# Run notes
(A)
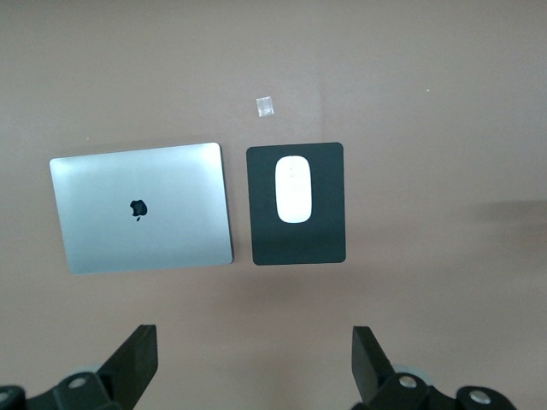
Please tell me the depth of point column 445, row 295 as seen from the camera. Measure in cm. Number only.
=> 58.0
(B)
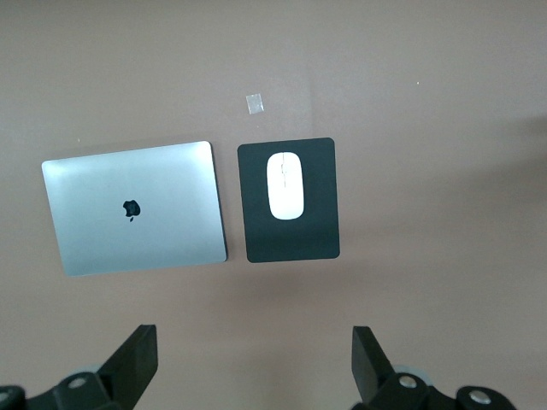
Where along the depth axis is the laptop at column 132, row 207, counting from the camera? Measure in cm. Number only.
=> 57.5
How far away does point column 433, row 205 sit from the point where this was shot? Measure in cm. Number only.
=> 55.9
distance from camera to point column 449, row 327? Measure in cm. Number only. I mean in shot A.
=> 58.8
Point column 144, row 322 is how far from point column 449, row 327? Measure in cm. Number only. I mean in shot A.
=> 55.8
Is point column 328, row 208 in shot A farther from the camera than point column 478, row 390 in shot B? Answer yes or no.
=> yes
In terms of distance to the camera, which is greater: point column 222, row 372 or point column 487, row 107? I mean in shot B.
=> point column 222, row 372
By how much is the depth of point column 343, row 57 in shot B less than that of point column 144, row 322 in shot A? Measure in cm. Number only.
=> 8.9
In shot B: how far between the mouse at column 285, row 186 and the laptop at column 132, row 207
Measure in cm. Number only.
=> 26.9
